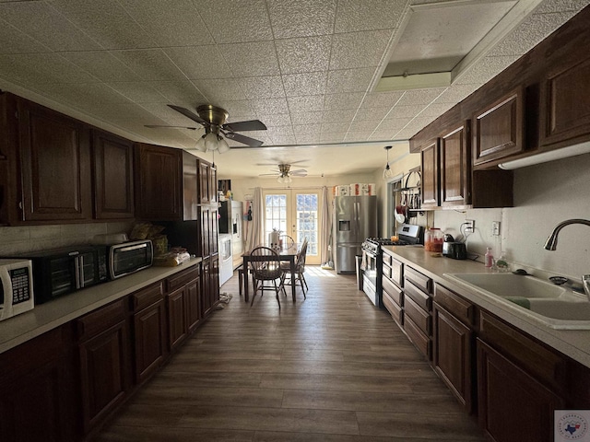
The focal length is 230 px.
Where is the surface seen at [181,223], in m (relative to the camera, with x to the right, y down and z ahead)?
(-1.34, 0.03, 2.77)

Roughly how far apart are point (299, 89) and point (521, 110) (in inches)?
55.0

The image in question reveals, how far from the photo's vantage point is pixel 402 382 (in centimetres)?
185

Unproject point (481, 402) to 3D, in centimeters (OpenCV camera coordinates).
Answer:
(107, 104, 134)

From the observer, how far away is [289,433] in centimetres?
145

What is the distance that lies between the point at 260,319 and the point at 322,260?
128 inches

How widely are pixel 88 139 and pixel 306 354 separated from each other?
2.58 m

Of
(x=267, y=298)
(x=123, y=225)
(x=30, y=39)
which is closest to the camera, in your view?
(x=30, y=39)

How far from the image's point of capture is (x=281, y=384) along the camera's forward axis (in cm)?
185

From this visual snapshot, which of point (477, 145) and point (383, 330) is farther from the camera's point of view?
point (383, 330)

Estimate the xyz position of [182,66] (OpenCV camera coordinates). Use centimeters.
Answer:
(-72, -98, 149)

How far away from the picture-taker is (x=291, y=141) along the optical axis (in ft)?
9.81

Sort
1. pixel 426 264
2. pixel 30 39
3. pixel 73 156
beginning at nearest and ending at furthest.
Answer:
pixel 30 39 < pixel 73 156 < pixel 426 264

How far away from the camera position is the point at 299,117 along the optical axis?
2.27 meters

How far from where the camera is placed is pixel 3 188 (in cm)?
131

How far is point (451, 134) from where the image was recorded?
2.11m

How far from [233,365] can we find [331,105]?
8.04ft

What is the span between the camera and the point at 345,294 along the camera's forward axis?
387 cm

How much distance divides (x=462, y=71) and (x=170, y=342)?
3.14m

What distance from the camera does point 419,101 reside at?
198 centimetres

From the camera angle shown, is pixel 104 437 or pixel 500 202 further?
pixel 500 202

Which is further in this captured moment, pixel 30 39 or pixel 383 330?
pixel 383 330

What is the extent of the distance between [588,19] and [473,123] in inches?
31.3
